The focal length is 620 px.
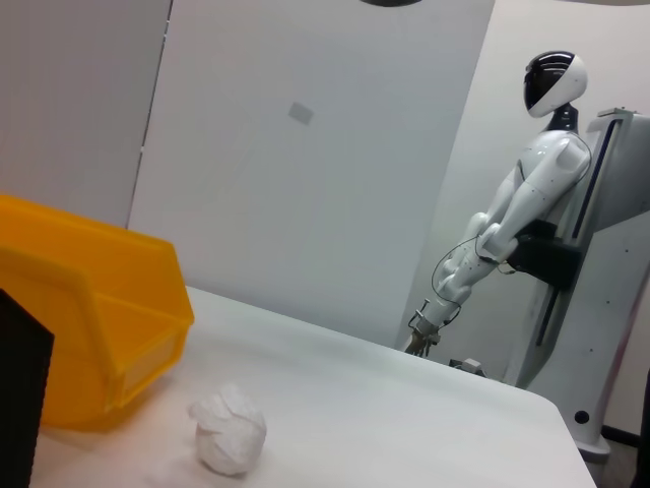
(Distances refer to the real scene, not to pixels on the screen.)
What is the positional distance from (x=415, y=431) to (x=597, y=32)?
2.236 metres

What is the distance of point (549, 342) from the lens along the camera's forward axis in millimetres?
1917

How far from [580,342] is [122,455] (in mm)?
1749

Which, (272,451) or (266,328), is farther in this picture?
(266,328)

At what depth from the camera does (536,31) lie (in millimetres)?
2358

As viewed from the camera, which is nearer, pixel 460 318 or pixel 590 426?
pixel 590 426

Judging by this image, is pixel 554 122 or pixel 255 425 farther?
pixel 554 122

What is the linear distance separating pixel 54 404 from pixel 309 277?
44.5 centimetres

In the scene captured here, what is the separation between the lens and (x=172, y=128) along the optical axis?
819mm

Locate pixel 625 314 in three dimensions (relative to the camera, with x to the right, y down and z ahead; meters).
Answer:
(0.920, 0.205, 1.876)

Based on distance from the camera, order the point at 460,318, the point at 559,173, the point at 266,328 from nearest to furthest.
the point at 266,328 → the point at 559,173 → the point at 460,318

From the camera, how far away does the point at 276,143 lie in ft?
2.651

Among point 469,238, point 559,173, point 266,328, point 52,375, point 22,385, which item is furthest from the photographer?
point 469,238

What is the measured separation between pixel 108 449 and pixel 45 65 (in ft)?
1.852

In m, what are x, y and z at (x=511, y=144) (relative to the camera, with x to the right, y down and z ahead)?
(0.753, -0.397, 2.431)

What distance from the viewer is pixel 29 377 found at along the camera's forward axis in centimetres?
30.9

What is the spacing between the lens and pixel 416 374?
719 millimetres

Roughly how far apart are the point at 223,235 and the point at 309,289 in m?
0.136

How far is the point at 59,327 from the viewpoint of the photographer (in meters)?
0.408

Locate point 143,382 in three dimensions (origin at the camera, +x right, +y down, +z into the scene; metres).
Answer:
(-0.130, 0.102, 0.463)

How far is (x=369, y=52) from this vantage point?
2.551 feet

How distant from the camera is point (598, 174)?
186.0cm

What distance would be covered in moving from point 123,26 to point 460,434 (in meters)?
0.614
